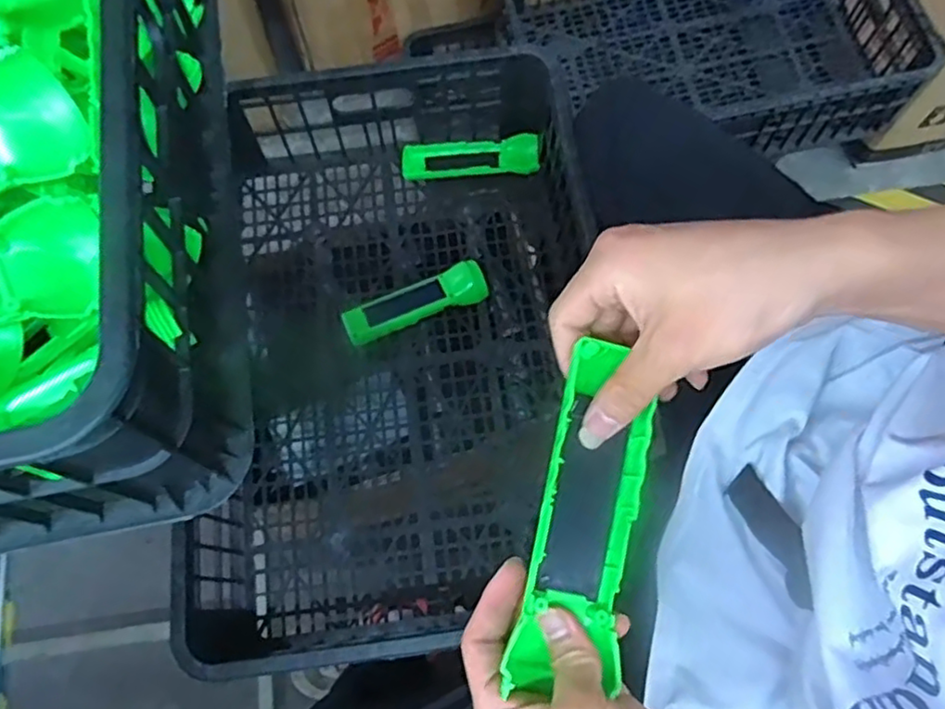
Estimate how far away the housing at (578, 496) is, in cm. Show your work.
Endpoints: (591, 336), (546, 698)
Actual size ~ 16.5 cm
Apparent size = sqrt((591 - 546)**2 + (698 - 336)**2) = 365 px
Focal length ~ 650 px
Distance from the camera = focal length * actual size / apparent size = 650 * 16.5 / 365 = 29.4 cm
